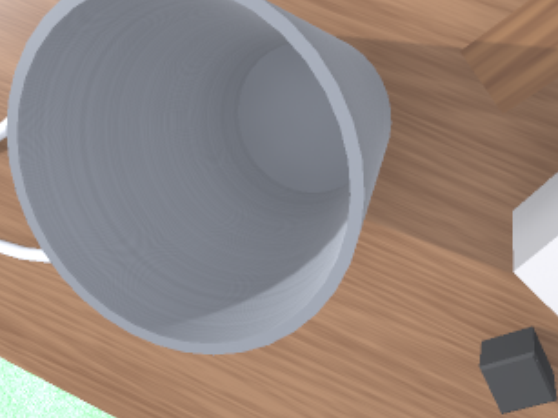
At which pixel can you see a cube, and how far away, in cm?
(517, 371), 19.3 cm

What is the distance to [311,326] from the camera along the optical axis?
24.4cm

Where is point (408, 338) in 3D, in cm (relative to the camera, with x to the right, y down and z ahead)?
(5.3, 5.3, 22.8)

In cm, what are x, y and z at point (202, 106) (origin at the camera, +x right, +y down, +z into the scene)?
(-2.6, -3.6, 20.3)

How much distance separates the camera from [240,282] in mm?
167

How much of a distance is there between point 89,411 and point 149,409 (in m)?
1.061

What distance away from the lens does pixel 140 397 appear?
11.51 inches

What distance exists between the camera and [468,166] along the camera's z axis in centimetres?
19.9

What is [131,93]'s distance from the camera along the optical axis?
0.171 meters

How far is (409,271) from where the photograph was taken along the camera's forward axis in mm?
219

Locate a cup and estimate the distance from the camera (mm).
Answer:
(193, 155), 201 mm

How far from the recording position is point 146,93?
0.579 feet

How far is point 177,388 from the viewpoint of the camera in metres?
0.282
